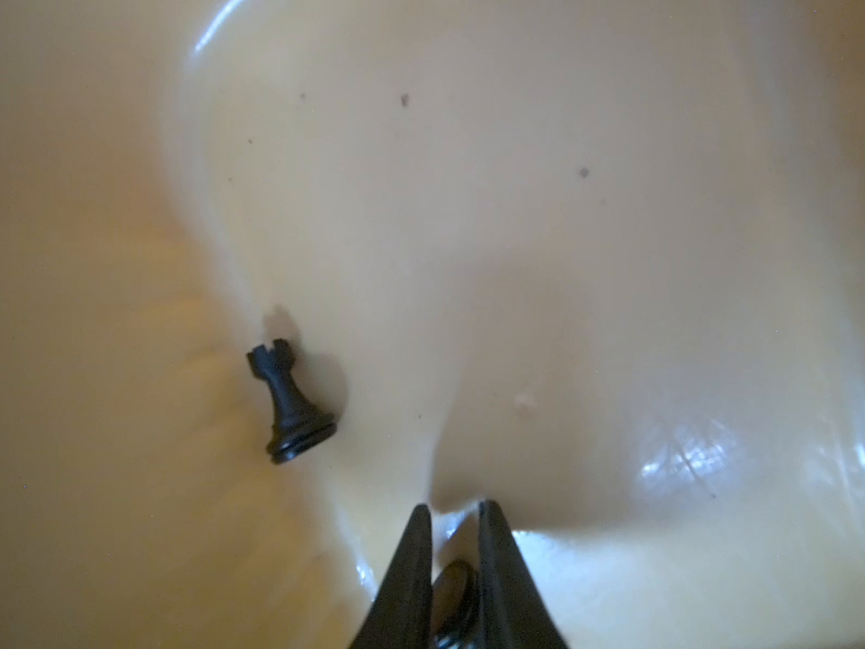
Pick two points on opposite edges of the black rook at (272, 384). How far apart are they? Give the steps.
True size ≈ 2.9 cm
Edge pixels: (252, 349), (309, 448)
Size in pixels = √((309 - 252)² + (448 - 349)²) = 114 px
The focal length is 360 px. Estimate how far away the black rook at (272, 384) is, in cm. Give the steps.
Depth = focal length · true size / size in pixels = 360 · 2.9 / 114 = 9.2 cm
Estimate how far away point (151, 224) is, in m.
0.092
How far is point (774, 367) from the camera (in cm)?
7.6
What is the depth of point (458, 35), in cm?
7.8
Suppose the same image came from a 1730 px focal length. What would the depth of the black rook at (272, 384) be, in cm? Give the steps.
Depth = focal length · true size / size in pixels = 1730 · 2.9 / 114 = 44.0 cm
